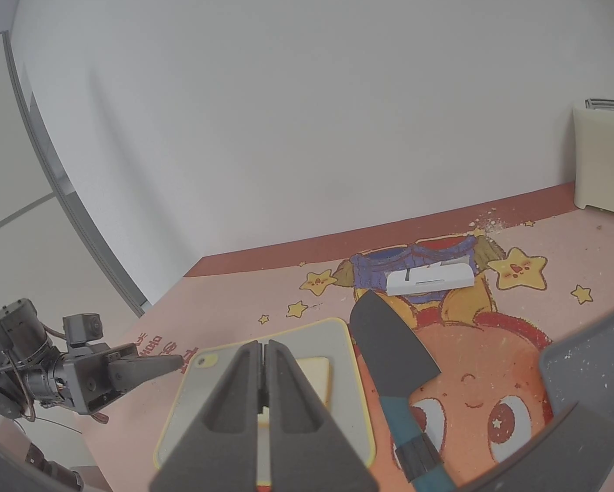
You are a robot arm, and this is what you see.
The camera sees the surface at (261, 147) at a depth of 0.465m.
The surface at (399, 210) and the surface at (421, 378) are 0.334m apart.
For the surface at (414, 328) versus the surface at (421, 378), closer to the camera is the surface at (421, 378).
The picture puts the surface at (379, 166) at a depth of 0.418m.
Weighing the surface at (179, 221) against the surface at (399, 210) for camera distance, the nearer is the surface at (399, 210).
In this image, the depth of the surface at (374, 58) is roughly 0.308m.
The vector from the surface at (414, 328) to the surface at (374, 58) has a length of 0.411m.
